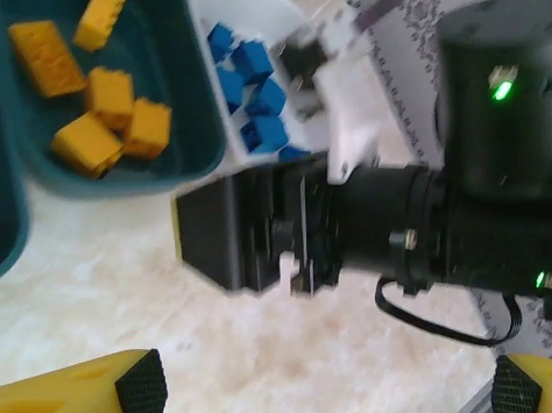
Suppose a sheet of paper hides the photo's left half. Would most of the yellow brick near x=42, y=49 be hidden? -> Yes.
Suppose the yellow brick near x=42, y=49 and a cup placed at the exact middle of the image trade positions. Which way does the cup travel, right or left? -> Left.
